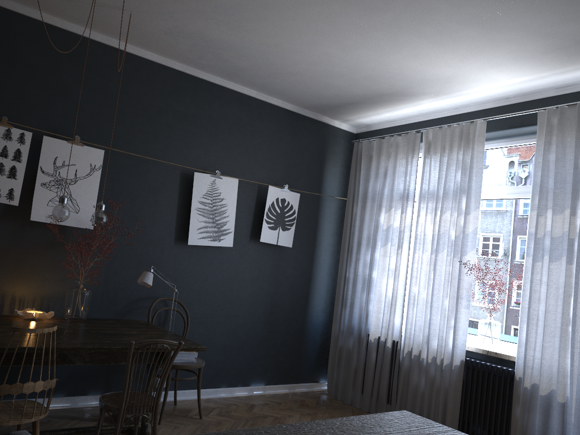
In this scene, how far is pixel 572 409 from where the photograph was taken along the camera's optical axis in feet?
11.2

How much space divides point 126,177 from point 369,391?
3.03 m

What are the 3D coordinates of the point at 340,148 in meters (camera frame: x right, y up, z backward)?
(0.58, 0.88, -5.74)

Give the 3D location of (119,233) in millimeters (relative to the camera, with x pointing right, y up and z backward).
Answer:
(-1436, -68, -4223)

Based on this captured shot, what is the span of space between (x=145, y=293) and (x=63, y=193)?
1089 millimetres

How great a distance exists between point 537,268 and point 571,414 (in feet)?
3.35

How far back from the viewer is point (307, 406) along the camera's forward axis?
486cm

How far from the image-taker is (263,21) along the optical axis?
11.6 ft

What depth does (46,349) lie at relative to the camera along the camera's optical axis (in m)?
2.75

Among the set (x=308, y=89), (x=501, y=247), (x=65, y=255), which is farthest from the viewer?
(x=308, y=89)

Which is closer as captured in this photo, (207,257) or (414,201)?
(207,257)

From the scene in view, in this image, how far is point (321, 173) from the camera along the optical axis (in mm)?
5568

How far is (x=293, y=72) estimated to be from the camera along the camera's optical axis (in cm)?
440

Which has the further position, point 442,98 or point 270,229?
point 270,229

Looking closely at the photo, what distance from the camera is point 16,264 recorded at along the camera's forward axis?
3764 mm

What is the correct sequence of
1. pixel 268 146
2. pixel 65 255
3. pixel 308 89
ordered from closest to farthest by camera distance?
pixel 65 255 < pixel 308 89 < pixel 268 146

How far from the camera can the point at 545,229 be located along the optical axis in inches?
148

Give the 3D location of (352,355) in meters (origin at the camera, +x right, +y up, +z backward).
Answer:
(0.64, -1.33, -5.14)

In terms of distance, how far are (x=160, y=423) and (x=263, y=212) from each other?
220 centimetres

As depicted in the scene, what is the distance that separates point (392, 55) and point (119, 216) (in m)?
2.56

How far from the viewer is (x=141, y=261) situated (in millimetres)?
4342

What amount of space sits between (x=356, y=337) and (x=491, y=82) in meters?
2.71

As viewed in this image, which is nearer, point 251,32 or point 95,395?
point 251,32
